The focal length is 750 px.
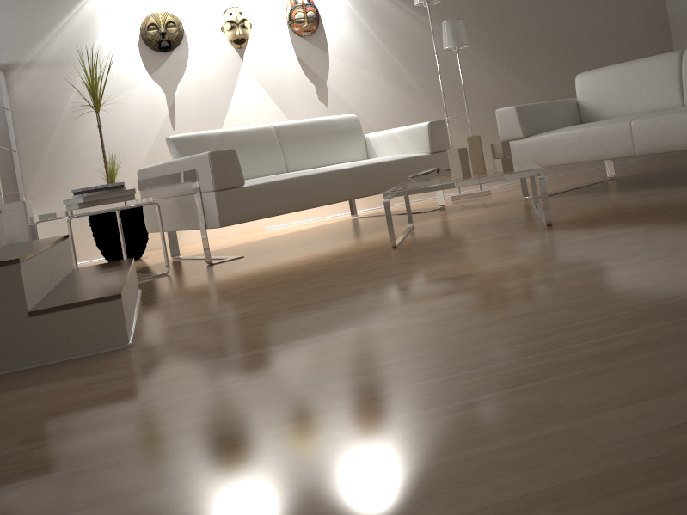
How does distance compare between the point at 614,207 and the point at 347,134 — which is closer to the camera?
the point at 614,207

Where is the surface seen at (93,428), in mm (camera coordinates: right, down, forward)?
(-470, 317, 1471)

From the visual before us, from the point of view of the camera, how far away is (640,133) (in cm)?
390

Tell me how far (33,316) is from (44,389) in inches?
13.4

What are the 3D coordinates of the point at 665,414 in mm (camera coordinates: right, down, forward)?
(444, 214, 1081)

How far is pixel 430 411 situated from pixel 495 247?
5.62ft

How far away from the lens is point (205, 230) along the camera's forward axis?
3.92 meters

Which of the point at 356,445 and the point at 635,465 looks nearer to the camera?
the point at 635,465

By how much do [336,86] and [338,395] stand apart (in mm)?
4673

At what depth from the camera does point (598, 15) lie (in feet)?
20.7

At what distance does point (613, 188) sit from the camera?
4380 mm

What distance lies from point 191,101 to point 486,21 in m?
2.52

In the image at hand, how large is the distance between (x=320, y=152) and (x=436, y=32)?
1.77 m

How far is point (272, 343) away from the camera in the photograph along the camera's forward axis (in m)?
1.92

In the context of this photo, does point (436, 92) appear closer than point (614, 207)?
No

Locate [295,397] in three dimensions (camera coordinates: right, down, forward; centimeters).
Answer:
(-9, 26, 145)

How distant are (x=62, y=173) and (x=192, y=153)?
150cm

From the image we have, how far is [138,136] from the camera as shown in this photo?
5.48 m

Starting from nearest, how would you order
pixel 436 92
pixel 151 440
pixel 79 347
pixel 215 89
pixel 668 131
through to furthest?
pixel 151 440 → pixel 79 347 → pixel 668 131 → pixel 215 89 → pixel 436 92

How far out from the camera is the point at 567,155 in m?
4.27

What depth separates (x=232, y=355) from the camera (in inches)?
73.4

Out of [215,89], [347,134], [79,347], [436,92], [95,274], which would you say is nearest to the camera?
[79,347]

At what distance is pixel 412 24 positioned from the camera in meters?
5.91
